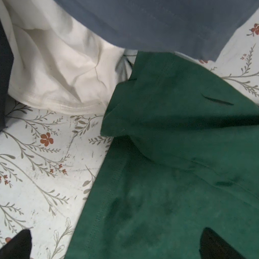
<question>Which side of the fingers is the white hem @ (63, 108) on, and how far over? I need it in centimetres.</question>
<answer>5cm to the left</answer>
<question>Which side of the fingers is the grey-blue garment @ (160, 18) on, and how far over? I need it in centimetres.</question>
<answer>3cm to the right</answer>
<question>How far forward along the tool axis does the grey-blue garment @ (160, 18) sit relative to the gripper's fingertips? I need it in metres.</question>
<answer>~0.05m</answer>
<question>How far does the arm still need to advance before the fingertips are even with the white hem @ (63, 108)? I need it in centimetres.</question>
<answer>~11cm</answer>
